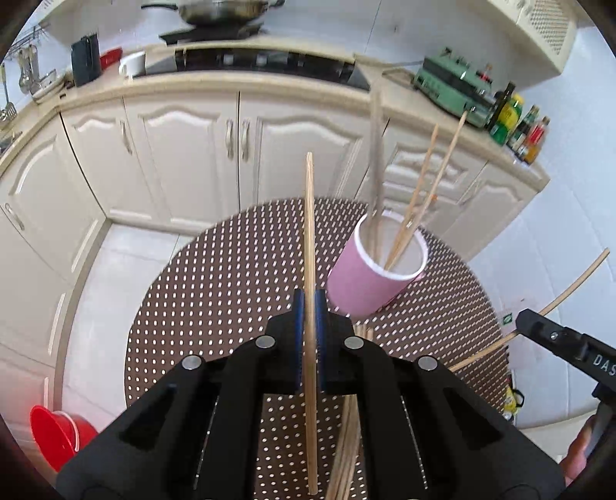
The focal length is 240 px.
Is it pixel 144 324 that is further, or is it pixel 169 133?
pixel 169 133

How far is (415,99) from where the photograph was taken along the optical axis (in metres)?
0.649

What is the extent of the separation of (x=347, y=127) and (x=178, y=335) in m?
0.608

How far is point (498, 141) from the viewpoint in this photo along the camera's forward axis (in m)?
0.675

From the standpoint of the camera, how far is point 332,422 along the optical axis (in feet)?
0.657

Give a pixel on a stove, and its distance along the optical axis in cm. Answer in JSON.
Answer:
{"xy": [265, 62], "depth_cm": 52.7}

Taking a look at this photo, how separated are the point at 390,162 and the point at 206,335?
673mm

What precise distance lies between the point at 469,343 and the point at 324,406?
24.4cm

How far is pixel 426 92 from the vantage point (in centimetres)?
68.9

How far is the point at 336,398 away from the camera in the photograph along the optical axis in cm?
22.0

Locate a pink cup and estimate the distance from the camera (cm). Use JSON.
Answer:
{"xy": [369, 281], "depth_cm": 21.6}

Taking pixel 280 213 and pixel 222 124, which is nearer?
pixel 280 213

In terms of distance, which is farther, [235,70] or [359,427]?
[235,70]

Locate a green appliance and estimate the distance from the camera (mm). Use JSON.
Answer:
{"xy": [454, 85], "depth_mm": 564}

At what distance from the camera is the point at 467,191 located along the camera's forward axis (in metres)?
0.737

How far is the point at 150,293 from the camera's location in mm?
244

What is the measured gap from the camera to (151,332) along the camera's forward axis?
21.8cm

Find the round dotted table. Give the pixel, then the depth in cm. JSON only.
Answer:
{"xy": [231, 277], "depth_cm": 28.3}

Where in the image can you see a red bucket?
[57, 435]

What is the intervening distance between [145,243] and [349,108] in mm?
1109

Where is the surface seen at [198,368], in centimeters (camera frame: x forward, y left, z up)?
(6.1, 3.5, -4.2)

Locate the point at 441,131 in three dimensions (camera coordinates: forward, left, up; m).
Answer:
(0.560, -0.380, 0.306)
